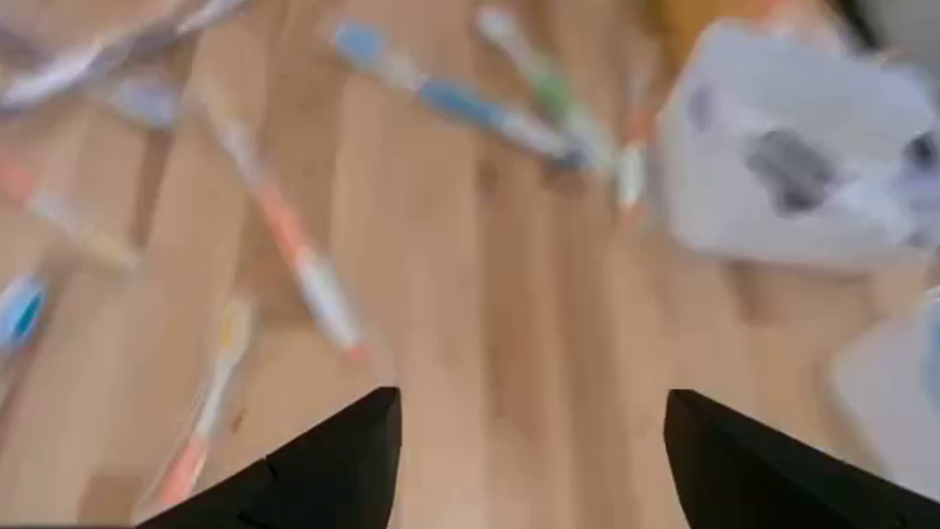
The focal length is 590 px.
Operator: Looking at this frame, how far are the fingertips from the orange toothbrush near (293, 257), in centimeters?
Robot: 23.6 cm
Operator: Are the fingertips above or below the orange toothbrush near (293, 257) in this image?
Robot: below
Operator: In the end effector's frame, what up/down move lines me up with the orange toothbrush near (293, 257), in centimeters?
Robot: 2.6 cm down
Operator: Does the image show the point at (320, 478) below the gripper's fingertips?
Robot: yes
